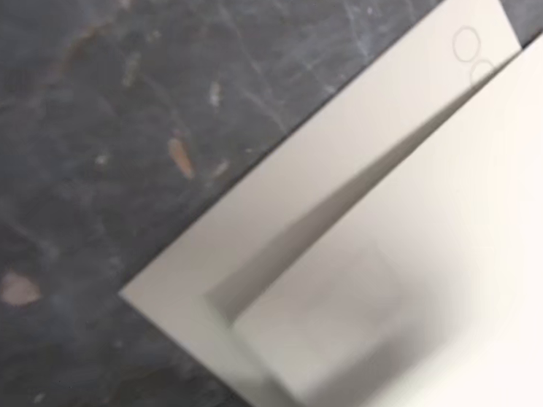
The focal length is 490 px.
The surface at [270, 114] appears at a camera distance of 9.4 cm.
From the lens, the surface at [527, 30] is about 10.1 cm away.
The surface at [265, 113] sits 9.3 cm from the camera.
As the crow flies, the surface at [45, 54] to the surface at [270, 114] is 3.4 cm.
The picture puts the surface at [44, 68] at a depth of 8.5 cm.
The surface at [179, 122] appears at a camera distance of 9.1 cm.
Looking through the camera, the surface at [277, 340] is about 10.4 cm away.
